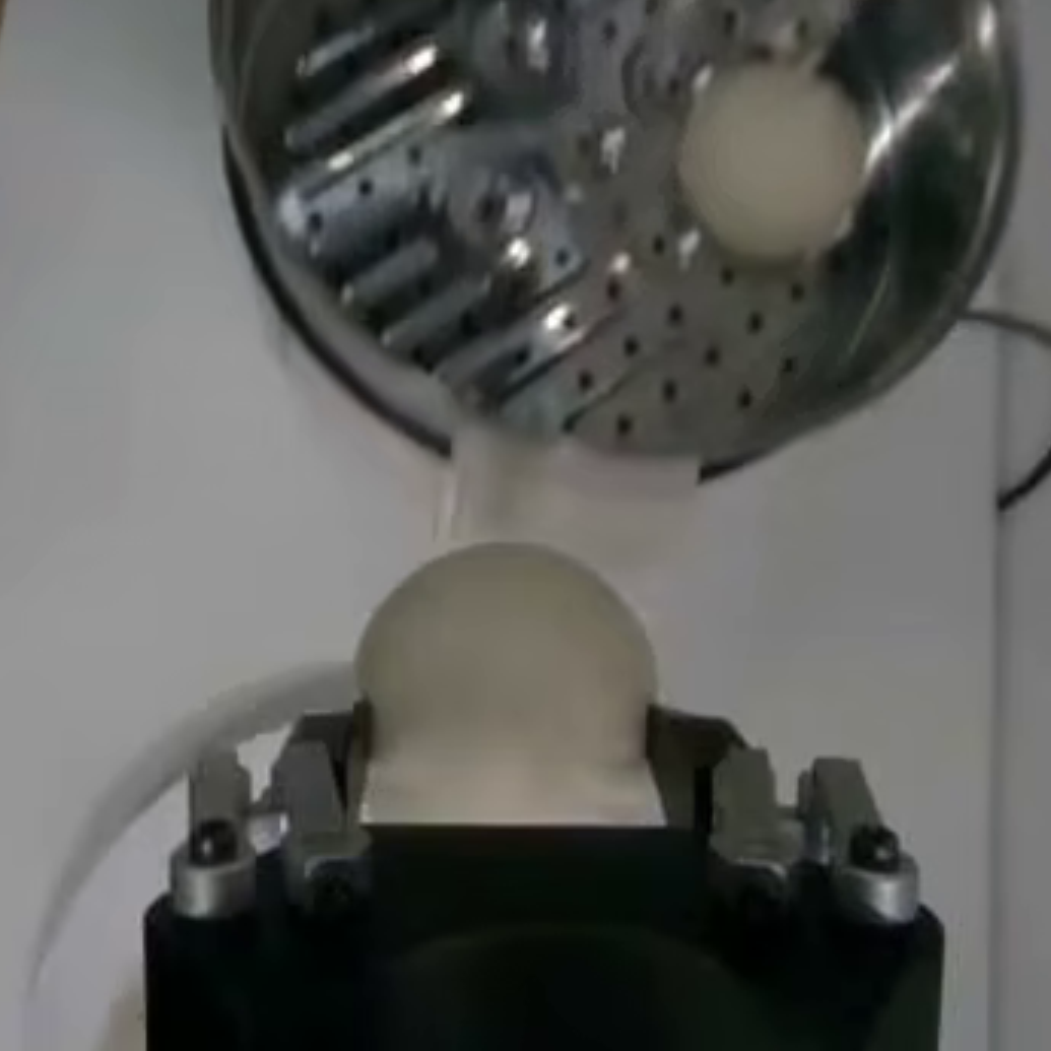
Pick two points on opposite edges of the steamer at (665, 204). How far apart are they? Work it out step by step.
True span ~ 26.8 cm
Edges: (242, 204), (1009, 204)
Span in the image = 1009 - 242 = 767 px
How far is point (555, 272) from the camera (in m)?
0.40
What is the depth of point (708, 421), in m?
0.40
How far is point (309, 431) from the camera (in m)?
0.53
